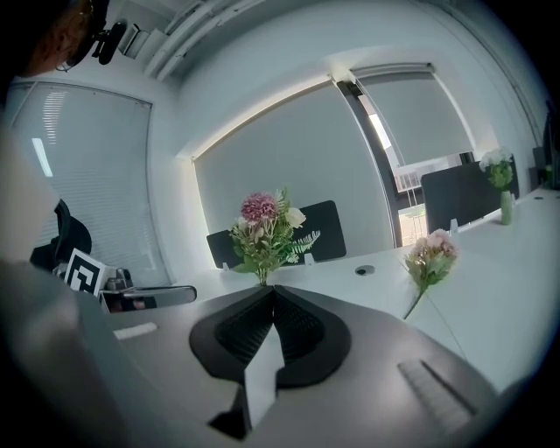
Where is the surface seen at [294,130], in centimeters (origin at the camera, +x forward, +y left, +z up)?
(66.4, -9.0, 51.6)

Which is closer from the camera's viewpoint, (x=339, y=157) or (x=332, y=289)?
(x=332, y=289)

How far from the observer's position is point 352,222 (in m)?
0.617

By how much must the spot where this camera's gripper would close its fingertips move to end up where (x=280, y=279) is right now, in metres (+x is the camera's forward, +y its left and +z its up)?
(0.398, -0.014, -0.181)

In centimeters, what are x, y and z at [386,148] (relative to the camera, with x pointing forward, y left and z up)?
(57.8, -62.0, 42.1)

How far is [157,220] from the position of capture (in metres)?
0.730

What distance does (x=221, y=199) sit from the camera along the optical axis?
0.928 m

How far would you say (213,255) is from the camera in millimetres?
814

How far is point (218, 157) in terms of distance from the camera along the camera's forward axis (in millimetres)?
898

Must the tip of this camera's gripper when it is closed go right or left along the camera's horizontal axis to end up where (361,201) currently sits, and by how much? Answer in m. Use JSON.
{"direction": "right", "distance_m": 0.420}

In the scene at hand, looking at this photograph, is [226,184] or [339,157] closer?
[339,157]

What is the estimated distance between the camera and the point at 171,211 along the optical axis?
32.39 inches

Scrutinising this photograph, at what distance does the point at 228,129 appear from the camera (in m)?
0.830

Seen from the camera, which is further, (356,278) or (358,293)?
(356,278)

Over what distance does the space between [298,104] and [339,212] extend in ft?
2.204

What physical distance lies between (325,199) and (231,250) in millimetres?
597

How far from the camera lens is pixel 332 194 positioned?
0.640 m

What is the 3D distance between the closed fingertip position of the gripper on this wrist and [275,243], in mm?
117

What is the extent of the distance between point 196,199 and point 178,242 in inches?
15.75

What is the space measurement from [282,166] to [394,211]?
668 millimetres

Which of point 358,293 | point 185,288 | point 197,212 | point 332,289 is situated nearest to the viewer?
point 185,288

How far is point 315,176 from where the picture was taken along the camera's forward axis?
0.661 meters

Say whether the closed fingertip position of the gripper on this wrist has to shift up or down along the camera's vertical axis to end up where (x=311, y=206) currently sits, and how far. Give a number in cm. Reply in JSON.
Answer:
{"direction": "up", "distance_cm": 11.4}

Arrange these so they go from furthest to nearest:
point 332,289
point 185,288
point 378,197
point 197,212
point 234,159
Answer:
1. point 197,212
2. point 234,159
3. point 378,197
4. point 332,289
5. point 185,288

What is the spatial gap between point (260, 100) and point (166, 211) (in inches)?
39.15

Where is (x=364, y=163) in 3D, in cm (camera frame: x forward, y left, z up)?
(55.8, -42.6, 28.9)

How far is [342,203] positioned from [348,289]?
43.5 centimetres
